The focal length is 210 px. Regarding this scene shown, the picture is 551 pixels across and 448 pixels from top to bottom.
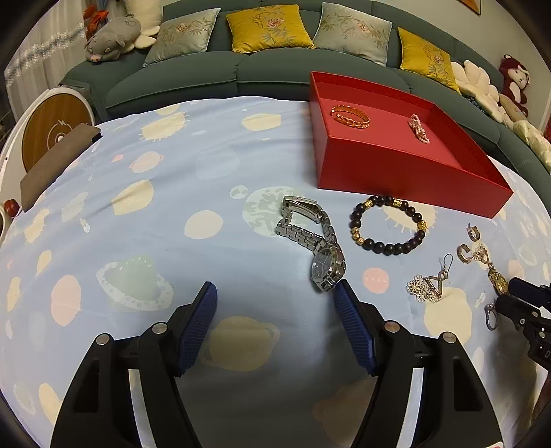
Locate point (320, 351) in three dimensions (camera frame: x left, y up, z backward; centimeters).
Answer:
(-2.4, -6.5, -10.2)

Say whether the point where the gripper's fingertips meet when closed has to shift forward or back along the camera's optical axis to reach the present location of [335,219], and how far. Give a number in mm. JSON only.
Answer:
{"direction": "forward", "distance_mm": 24}

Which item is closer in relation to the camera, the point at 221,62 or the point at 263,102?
the point at 263,102

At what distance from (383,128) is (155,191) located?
0.300m

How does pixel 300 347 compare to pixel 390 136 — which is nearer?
pixel 300 347

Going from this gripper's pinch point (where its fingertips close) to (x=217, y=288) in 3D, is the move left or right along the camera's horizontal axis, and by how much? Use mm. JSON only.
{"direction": "left", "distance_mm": 35}

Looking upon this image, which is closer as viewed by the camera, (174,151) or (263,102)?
(174,151)

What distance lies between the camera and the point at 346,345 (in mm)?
103

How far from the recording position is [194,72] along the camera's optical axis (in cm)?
63.0

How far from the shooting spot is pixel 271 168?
7.37 inches

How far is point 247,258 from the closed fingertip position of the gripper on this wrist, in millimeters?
26

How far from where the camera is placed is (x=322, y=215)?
0.150 meters

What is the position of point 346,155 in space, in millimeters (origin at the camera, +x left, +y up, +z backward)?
(-50, 54, -139)

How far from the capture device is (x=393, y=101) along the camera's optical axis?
281mm

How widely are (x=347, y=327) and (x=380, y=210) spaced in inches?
4.23

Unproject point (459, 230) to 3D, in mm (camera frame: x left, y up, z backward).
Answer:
(-178, 2, -152)

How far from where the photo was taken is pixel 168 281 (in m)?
0.123

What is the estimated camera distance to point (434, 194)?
15.4 centimetres

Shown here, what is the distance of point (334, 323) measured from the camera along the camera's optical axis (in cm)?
11.1

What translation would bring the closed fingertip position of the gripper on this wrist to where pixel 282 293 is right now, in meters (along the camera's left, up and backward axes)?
(-0.003, -0.002, 0.008)

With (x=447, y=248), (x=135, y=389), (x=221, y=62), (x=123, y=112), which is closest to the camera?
(x=135, y=389)

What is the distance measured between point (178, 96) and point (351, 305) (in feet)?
3.081

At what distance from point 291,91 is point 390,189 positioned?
708 millimetres

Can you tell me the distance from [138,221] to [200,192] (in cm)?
6.0

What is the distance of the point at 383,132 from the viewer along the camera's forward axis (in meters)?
0.247

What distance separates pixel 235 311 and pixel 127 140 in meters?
0.280

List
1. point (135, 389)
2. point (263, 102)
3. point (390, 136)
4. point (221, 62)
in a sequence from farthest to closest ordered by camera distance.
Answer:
point (221, 62)
point (263, 102)
point (390, 136)
point (135, 389)
